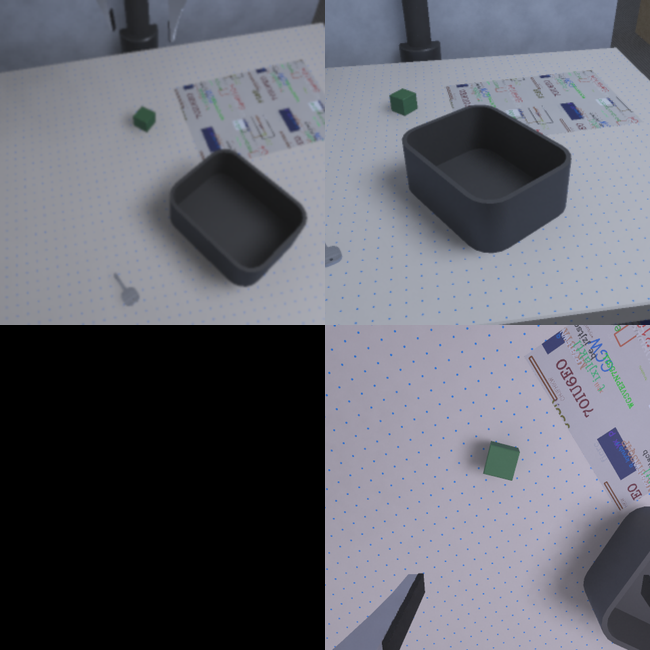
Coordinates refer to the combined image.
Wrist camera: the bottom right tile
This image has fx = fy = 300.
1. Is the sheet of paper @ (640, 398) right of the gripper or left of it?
Right, as far as I can tell.
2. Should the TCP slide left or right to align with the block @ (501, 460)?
From what I can see, left.
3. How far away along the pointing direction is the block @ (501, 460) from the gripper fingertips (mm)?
Approx. 201 mm.
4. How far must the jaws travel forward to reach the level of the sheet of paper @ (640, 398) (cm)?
Approximately 23.9 cm.
